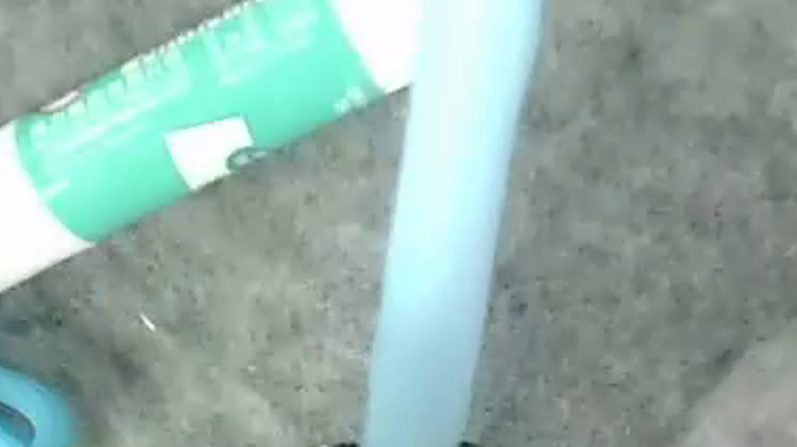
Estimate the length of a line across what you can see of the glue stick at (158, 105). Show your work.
True span ≈ 2.0 cm
Edges: (134, 60), (202, 187)
Span in pixels = sqrt((202 - 134)^2 + (187 - 60)^2) = 144 px
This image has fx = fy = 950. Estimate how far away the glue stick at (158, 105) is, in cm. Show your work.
Distance = focal length * true span / span in pixels = 950 * 2.0 / 144 = 13.2 cm
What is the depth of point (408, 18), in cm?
13.2
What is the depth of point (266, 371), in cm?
16.1
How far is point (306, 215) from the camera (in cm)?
15.3
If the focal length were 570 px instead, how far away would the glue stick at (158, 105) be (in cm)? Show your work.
Distance = focal length * true span / span in pixels = 570 * 2.0 / 144 = 7.9 cm
